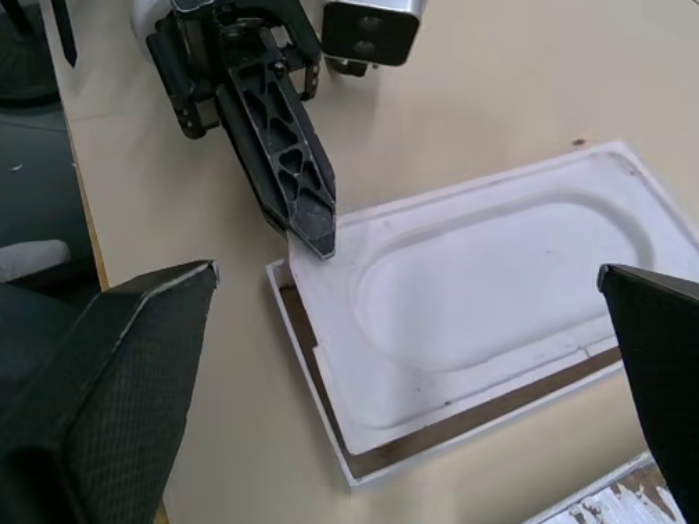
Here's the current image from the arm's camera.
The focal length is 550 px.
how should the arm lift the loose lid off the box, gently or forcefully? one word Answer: gently
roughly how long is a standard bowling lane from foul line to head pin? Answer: It's about 18.3 m, or 60 feet.
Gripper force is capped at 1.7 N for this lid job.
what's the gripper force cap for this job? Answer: The gripper force is capped at 1.7 N.
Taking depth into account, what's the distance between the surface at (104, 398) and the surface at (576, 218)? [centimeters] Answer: 23.2 centimetres or so.
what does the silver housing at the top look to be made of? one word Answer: metal
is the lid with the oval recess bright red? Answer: no, it's white
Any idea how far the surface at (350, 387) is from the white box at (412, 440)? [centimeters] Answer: That's roughly 3.1 centimetres.
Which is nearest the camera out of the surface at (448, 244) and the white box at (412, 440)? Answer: The white box at (412, 440) is the nearer one.
